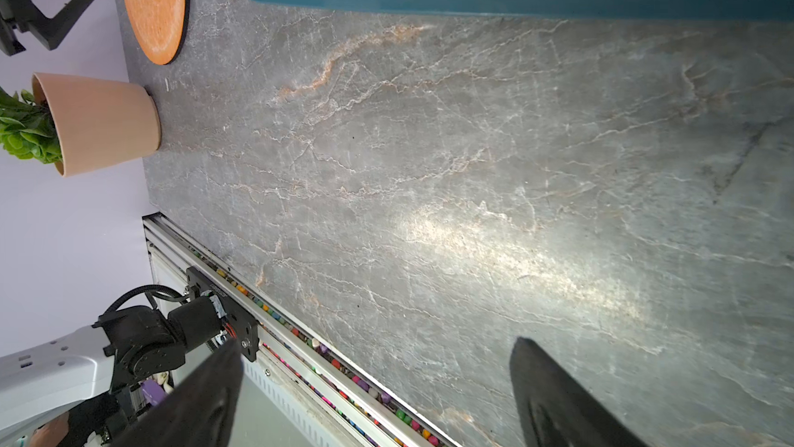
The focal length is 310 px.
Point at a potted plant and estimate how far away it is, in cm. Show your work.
Pixel: (97, 124)
Opposite edges: (64, 175), (71, 75)
Size in pixels = sqrt((71 - 64)**2 + (175 - 75)**2) = 100 px
Actual size ~ 12.7 cm
Depth = focal length * actual size / size in pixels = 310 * 12.7 / 100 = 39.4 cm
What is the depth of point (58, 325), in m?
0.62
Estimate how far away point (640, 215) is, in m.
0.15
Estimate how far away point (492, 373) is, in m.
0.22
